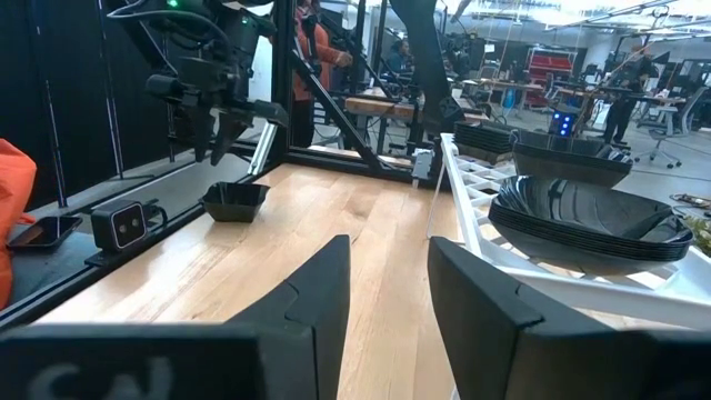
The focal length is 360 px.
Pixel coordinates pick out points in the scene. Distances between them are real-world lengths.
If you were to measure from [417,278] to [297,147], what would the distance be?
0.505 metres

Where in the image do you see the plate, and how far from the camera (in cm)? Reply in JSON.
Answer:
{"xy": [237, 200], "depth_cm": 54.7}

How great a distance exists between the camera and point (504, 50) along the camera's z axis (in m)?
4.074

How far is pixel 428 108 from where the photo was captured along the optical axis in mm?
668

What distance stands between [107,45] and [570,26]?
4399 millimetres

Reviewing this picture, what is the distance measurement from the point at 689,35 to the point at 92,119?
18.253 feet

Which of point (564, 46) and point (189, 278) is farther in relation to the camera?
point (564, 46)

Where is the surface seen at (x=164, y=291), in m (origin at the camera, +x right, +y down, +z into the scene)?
(-0.193, 0.092, 0.363)

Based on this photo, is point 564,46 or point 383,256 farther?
point 564,46

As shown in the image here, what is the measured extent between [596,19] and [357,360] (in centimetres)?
491.1

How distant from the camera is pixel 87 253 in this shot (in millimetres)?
409

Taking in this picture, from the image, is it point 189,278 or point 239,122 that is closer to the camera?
point 189,278

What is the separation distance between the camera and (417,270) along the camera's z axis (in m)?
0.451

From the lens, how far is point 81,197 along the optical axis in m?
2.248

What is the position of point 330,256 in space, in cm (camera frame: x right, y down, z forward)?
(-0.6, 1.4, 8.9)

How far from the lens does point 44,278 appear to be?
366 millimetres

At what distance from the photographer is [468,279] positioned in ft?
0.251

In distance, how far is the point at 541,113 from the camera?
4171mm
